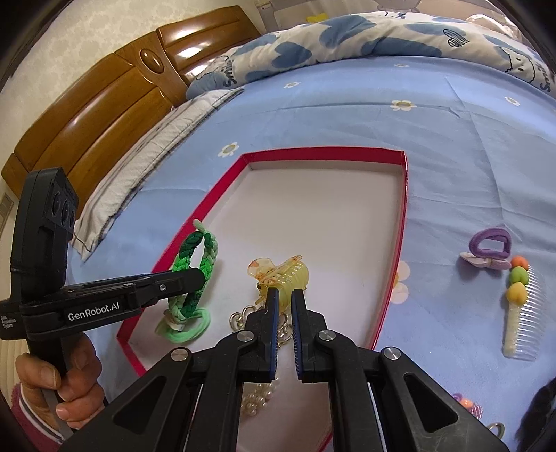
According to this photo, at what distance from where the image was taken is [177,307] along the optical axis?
16.2 cm

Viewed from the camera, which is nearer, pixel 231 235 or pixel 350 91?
pixel 231 235

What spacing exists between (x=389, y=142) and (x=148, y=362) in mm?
373

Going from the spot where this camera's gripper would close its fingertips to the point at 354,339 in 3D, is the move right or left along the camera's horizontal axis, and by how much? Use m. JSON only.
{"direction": "right", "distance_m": 0.047}

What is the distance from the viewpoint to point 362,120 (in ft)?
0.895

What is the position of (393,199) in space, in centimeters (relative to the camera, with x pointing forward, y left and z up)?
(18.1, -10.5, 3.8)

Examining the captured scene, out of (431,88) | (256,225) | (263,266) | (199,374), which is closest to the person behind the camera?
(199,374)

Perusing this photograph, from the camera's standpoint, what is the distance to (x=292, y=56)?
1.829 ft

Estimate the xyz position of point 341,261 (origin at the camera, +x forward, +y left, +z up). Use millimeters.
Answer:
(165, -47, -18)

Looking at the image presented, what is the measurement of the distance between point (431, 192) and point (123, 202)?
630 mm

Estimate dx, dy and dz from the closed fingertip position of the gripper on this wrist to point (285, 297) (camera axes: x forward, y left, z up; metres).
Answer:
(0.001, 0.000, 0.000)

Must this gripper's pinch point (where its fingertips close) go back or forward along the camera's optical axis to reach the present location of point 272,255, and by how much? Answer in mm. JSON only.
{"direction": "forward", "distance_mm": 63}

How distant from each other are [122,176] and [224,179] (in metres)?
0.428

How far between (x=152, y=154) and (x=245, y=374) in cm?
63.4

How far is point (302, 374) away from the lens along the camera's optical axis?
0.066 metres

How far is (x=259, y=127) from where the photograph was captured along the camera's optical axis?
379 mm

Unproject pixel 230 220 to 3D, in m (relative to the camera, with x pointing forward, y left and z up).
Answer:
(0.245, 0.062, 0.022)

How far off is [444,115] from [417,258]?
259mm

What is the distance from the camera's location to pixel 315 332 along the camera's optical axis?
8.4cm

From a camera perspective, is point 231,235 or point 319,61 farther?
point 319,61

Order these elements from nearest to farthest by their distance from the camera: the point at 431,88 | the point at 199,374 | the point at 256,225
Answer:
the point at 199,374
the point at 256,225
the point at 431,88

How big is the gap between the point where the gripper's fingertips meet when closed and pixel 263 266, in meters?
0.035

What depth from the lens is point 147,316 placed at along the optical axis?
0.194 m

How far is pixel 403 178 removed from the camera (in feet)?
0.589

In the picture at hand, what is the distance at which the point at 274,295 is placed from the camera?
0.113 m

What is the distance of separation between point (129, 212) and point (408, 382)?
550 mm

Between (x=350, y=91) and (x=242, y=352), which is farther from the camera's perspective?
(x=350, y=91)
